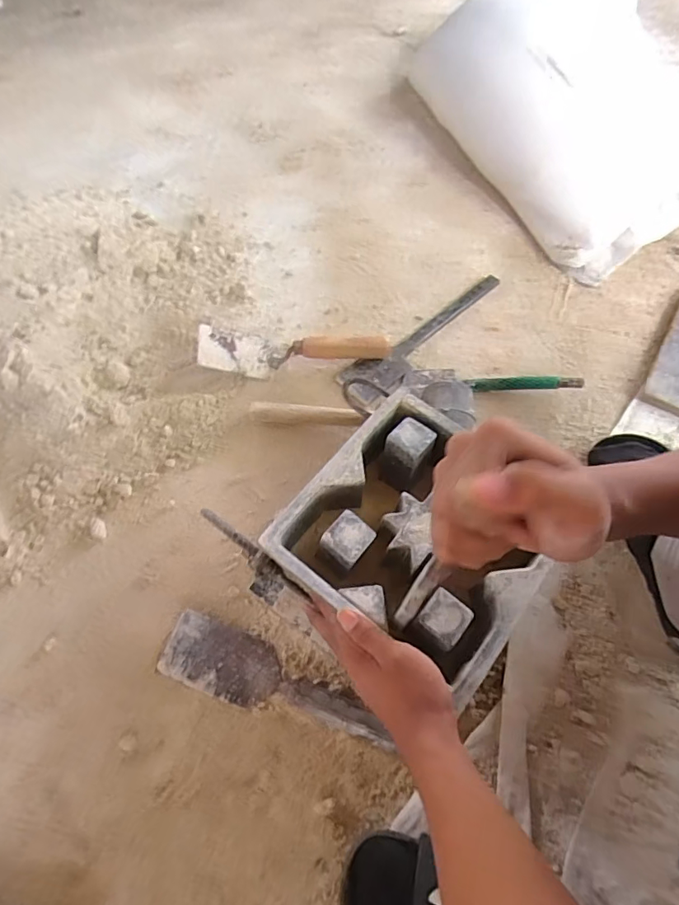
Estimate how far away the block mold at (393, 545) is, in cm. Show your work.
Edges: (301, 490), (508, 642)
True size: about 26.2 cm
Apparent size = sqrt((508 - 301)^2 + (642 - 490)^2) = 257 px
Focal length: about 490 px
Distance = focal length * true size / apparent size = 490 * 26.2 / 257 = 50.0 cm
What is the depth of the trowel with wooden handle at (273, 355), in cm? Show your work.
Edges: (197, 342), (387, 356)
True size: about 27.1 cm
Apparent size = sqrt((387 - 197)^2 + (356 - 342)^2) = 191 px
Distance = focal length * true size / apparent size = 490 * 27.1 / 191 = 69.5 cm
